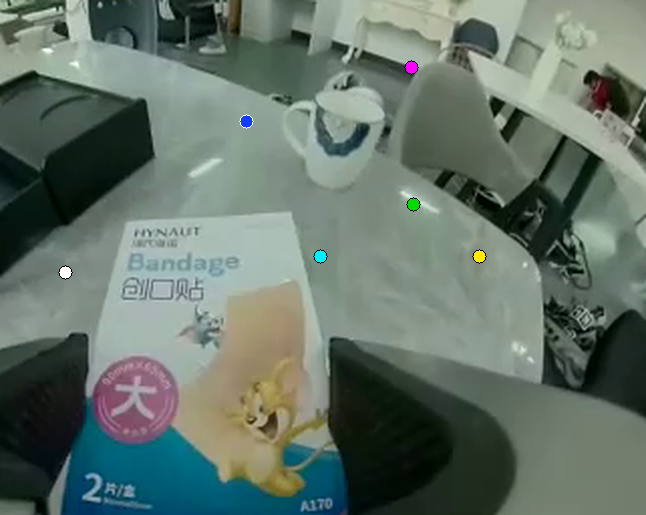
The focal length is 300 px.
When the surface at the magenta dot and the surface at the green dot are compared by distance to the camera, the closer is the surface at the green dot.
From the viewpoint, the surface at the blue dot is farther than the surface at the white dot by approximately 8.4 inches.
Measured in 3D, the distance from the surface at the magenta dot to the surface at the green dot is 139.4 inches.
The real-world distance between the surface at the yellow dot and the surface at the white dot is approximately 17.1 inches.
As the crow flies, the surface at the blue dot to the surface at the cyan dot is 10.0 inches.
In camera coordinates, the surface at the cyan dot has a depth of 11.9 inches.
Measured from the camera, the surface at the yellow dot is 14.5 inches away.
